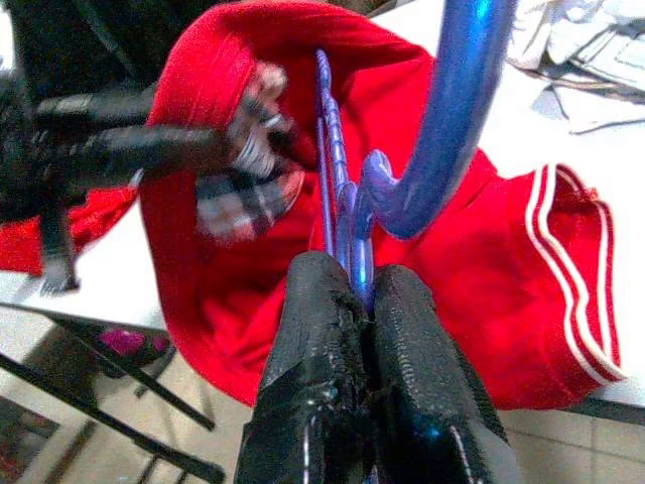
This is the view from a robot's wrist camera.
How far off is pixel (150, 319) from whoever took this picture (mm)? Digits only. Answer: 367
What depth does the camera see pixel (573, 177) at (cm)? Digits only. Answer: 19
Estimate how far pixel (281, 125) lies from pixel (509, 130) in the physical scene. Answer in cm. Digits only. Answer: 19
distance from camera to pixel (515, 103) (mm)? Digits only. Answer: 328
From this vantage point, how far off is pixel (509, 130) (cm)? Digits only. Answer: 31
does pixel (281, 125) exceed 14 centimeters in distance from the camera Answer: Yes.
